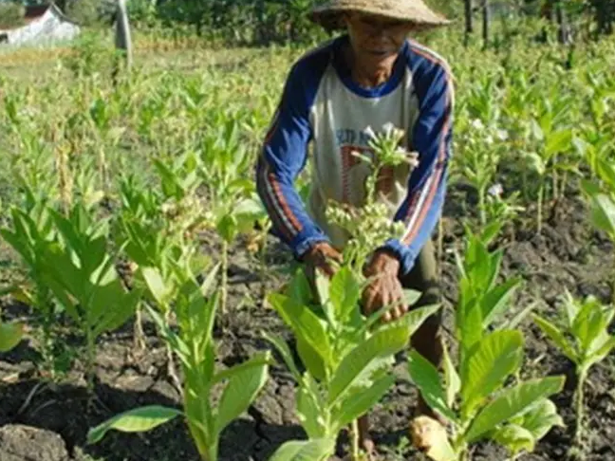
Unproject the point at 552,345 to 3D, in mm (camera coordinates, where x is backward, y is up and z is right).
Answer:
(-3789, -446, 949)

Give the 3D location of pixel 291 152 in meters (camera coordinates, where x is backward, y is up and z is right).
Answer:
(-2.79, 0.22, -0.04)

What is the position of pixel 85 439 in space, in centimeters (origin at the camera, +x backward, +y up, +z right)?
(-294, -62, -66)

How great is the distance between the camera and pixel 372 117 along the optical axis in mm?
2860

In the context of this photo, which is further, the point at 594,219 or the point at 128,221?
the point at 594,219

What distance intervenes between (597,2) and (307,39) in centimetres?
872

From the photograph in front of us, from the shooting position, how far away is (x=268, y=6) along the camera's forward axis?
32.8 m

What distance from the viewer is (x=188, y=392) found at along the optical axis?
241cm

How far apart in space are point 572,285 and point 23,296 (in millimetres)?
2505

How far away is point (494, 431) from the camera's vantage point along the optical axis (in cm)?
255

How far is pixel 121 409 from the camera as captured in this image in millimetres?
3160

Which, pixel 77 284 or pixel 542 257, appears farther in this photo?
pixel 542 257

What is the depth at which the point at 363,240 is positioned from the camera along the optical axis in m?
2.22

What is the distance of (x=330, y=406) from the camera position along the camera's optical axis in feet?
7.58

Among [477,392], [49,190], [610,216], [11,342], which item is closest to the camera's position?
[477,392]

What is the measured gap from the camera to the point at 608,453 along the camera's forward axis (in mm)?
2927

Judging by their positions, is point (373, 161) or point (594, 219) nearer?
point (373, 161)

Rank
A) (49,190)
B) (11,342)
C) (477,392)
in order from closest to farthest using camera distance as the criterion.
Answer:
(477,392), (11,342), (49,190)

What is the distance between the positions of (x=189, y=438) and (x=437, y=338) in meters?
0.81

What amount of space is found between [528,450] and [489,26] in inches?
1168

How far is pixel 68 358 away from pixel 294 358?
0.81 meters

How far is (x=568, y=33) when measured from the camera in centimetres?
2328

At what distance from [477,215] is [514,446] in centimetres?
312
